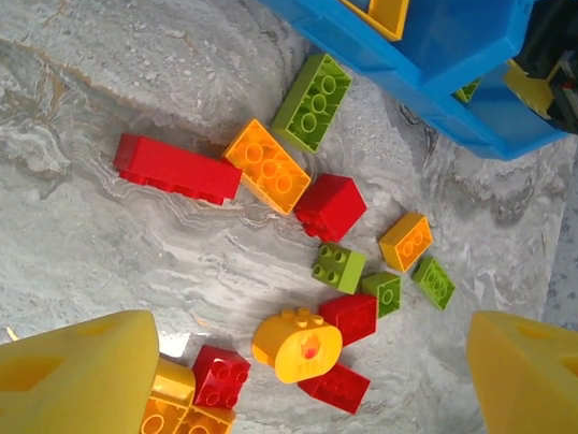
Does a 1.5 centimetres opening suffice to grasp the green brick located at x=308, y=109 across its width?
No
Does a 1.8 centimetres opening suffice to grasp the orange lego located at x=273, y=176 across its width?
No
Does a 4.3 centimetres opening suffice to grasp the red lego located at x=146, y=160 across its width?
Yes
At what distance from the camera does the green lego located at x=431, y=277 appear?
Roughly 0.43 metres
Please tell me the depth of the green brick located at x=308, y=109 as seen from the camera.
Roughly 0.29 metres
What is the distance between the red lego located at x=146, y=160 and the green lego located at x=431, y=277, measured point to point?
Roughly 0.32 metres
